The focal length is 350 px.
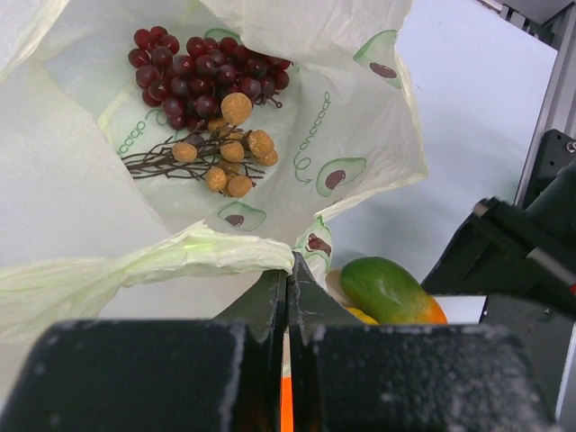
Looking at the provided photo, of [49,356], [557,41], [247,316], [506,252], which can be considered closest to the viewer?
[49,356]

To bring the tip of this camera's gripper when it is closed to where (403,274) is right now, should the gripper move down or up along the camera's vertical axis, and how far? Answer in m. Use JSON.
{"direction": "down", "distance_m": 0.038}

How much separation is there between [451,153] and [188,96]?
0.319m

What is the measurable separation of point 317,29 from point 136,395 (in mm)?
338

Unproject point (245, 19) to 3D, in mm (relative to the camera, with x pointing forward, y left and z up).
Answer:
(297, 39, 170)

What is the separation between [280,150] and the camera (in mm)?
394

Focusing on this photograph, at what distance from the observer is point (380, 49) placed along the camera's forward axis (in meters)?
0.299

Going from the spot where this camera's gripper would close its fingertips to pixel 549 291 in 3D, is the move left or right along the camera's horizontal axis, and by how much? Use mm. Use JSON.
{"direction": "right", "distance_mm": 171}

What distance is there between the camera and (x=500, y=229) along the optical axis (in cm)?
24.2

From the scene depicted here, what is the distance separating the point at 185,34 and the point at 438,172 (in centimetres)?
33.7

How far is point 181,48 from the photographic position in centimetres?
38.4

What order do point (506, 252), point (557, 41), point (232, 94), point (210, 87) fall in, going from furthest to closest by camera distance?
point (557, 41), point (210, 87), point (232, 94), point (506, 252)

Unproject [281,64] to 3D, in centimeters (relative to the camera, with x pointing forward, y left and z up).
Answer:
(37.5, 1.1, 16.5)

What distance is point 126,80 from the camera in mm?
372

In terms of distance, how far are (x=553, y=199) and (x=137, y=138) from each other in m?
0.368

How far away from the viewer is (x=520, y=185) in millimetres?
452

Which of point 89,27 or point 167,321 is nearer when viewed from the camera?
point 167,321

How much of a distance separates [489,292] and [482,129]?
0.917 feet

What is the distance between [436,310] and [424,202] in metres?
0.138

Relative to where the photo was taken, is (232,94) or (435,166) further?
(435,166)

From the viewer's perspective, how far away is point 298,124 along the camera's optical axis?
38.9 centimetres

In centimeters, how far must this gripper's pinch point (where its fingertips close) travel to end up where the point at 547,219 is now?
18.5

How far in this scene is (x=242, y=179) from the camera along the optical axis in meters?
0.346

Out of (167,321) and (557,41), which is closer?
(167,321)

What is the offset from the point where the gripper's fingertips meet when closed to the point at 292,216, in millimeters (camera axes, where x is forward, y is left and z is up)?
(216, -3, 20)

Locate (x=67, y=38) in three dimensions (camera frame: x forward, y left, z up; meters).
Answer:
(0.356, 0.229, 0.184)

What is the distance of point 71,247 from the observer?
309 mm
